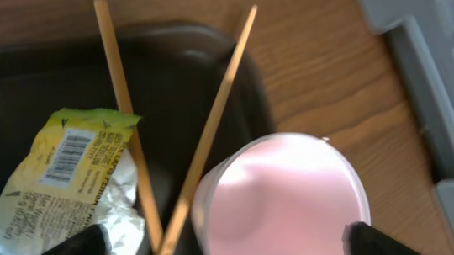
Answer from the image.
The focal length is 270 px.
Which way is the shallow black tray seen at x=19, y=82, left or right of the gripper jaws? left
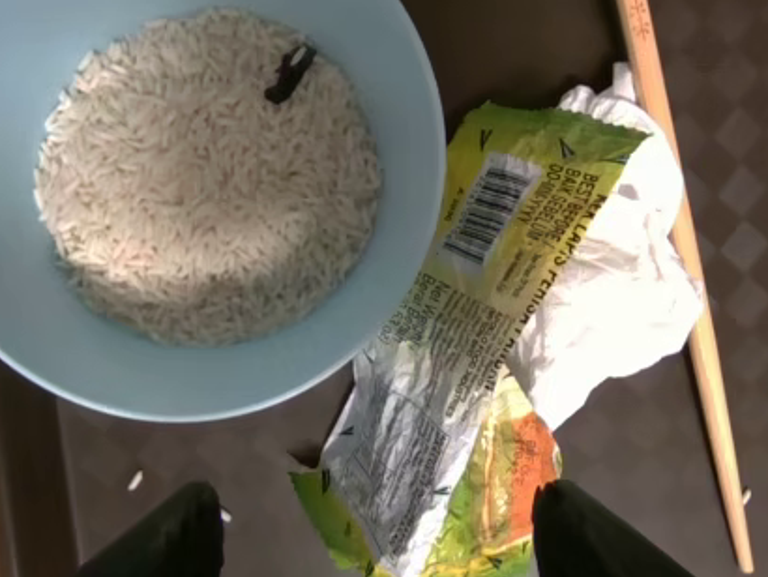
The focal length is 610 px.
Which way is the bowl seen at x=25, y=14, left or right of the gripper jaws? left
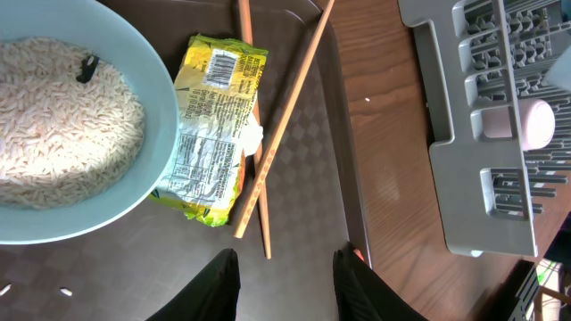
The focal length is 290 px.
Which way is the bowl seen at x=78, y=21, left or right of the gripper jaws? left
